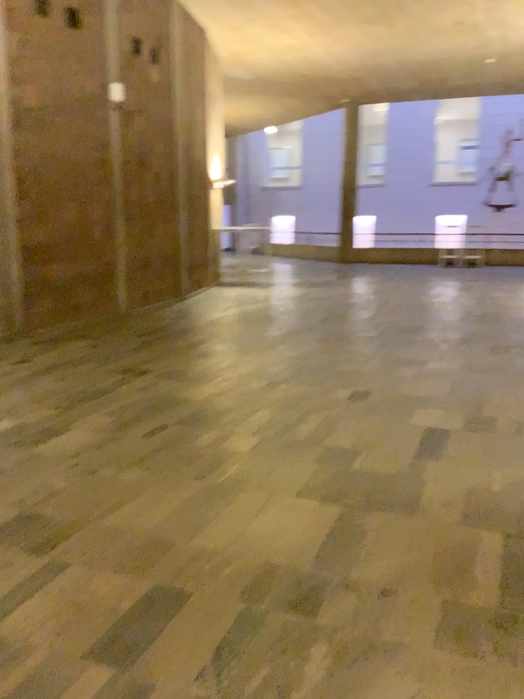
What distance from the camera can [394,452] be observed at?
3.71 m

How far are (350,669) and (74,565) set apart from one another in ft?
3.79

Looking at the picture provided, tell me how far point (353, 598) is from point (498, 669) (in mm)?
533

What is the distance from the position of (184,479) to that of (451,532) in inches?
53.1

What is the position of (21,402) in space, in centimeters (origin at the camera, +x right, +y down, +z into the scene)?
(-174, 38, 459)

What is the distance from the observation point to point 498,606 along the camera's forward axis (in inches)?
88.4

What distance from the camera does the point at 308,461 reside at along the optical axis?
3.56 m

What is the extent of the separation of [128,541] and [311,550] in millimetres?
771

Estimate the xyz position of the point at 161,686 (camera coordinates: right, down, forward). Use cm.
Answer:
(-30, 99, 187)

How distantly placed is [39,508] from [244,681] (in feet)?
4.83

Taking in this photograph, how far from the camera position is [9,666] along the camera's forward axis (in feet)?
6.43

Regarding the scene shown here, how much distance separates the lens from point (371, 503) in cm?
305

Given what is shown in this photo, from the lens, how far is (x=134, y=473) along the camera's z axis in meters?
3.38

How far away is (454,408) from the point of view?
453 centimetres

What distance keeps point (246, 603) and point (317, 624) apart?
271 millimetres

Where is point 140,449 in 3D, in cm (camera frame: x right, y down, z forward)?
(-71, 59, 371)

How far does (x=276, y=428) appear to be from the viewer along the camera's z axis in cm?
410

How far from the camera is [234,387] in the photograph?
4.96 m
